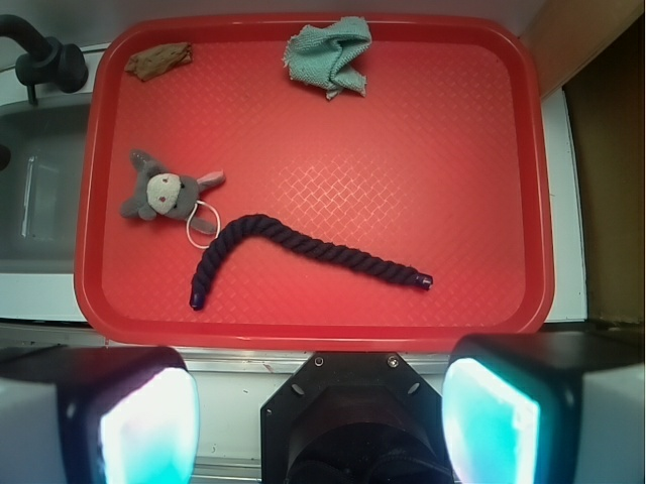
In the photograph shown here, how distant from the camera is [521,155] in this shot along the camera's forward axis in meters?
0.298

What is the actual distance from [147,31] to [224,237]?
0.738 ft

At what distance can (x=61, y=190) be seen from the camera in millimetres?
330

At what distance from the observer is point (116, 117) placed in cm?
31.8

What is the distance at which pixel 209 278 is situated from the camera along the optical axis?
0.292 m

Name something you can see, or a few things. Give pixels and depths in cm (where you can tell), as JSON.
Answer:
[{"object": "dark navy braided rope", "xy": [297, 242]}, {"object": "dark faucet", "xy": [46, 63]}, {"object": "small brown crumpled rag", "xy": [158, 61], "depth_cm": 31.7}, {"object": "broad orange-red plastic tray", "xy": [423, 130], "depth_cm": 30.5}, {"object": "small pale light-blue terry cloth", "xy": [327, 54], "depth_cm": 29.5}, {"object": "grey sink basin", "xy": [40, 192], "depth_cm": 33.1}]

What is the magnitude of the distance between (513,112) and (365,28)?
0.527 feet

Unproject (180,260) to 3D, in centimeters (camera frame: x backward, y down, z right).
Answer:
(-30.1, 1.3, -11.5)

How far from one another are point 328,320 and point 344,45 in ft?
0.810

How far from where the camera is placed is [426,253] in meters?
0.295

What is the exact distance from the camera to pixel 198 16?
1.025ft

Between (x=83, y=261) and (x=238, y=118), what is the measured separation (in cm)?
19.5

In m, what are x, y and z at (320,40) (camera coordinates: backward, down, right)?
(-0.288, -0.183, 0.012)

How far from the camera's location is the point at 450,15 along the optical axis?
0.978ft

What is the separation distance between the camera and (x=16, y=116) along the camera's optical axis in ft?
1.116
